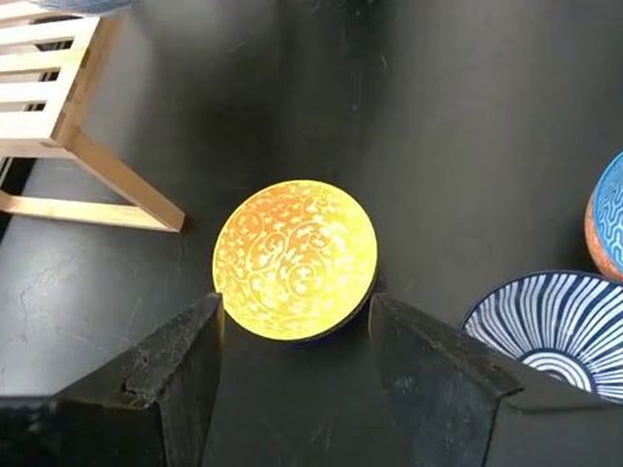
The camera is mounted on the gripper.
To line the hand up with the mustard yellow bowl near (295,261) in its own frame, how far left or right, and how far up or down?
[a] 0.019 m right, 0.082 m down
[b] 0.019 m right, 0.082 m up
[a] 0.019 m right, 0.082 m down
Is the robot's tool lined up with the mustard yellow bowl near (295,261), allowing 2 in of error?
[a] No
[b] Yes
[a] No
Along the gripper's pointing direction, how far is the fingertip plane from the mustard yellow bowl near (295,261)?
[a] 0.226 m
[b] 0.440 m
[a] 0.226 m
